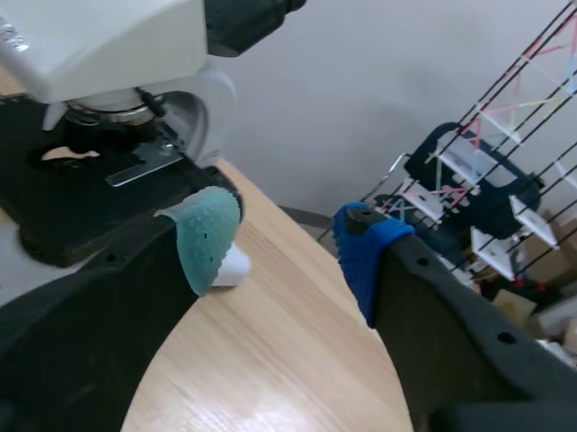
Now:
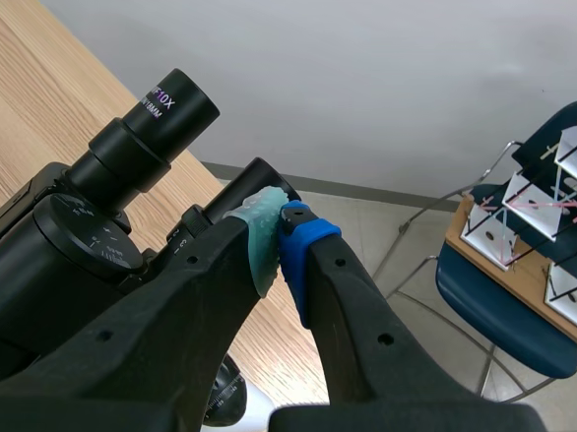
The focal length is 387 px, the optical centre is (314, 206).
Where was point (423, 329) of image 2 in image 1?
hidden
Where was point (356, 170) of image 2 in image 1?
[271, 189]
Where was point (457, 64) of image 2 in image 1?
[358, 92]
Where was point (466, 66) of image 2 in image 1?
[365, 94]
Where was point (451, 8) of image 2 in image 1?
[354, 44]
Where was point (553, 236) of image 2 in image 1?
[438, 220]
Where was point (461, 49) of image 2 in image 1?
[361, 79]
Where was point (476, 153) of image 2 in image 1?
[373, 174]
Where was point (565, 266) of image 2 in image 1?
[447, 255]
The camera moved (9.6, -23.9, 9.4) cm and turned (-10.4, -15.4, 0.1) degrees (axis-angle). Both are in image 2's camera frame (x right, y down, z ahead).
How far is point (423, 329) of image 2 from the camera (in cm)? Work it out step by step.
Match in image 1: hidden, so can't triangulate
Estimated depth ≈ 145.8 cm
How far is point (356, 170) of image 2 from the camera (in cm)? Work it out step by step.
Match in image 1: (271, 189)
Lens distortion: small
Without the rotation = (271, 189) rotated by (10.4, 15.4, -0.1) degrees = (376, 116)
Shift in y = 116 − 170 = -54 px
Pixels from centre = 116 − 206 = -90 px
Depth = (focal length × move down − pixels from centre × move ahead) / shift = (387 × (-23.9) − (-90) × 9.4) / (-54) = (-9249.3 − (-846)) / (-54) = -8403.3 / (-54) = 155.6 cm
